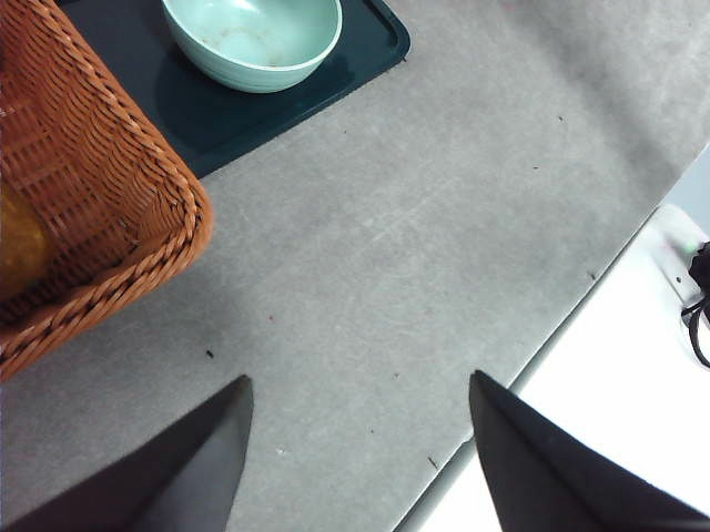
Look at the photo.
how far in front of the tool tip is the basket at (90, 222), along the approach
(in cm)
18.3 centimetres
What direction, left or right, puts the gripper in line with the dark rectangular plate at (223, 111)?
Left
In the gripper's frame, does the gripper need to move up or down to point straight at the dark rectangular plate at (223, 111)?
Up
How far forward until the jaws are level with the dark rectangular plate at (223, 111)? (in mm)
273 millimetres
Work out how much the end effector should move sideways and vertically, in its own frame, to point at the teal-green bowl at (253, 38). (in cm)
Left by 8.6 centimetres and up by 10.0 centimetres
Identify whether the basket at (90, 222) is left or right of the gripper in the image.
Left
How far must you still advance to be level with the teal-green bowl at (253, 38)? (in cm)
32.5 centimetres
